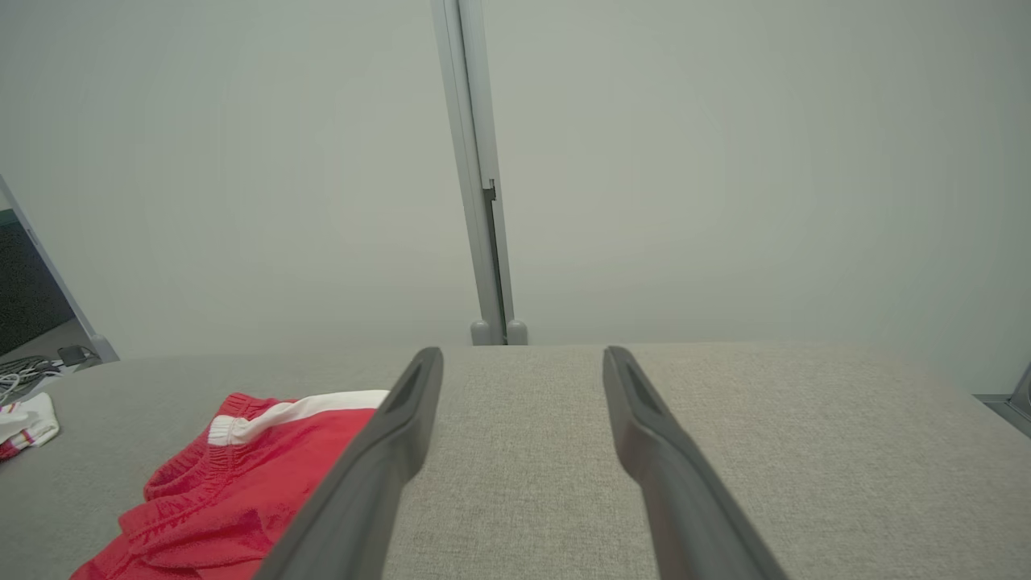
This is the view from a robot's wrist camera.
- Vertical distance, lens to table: 8.2 inches
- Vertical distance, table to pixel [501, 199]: 4.9 inches
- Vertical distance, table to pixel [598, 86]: 10.9 inches
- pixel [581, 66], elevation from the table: 12.0 inches
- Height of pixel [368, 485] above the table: 6.2 inches
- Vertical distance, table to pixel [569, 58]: 12.4 inches
